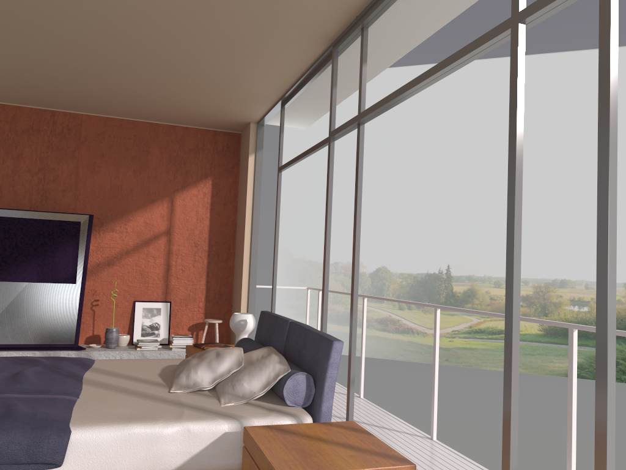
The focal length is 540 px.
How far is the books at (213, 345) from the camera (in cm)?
492.2
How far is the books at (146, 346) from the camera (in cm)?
662.5
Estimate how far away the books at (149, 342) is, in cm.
661.9
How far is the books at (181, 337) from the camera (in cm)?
673.1
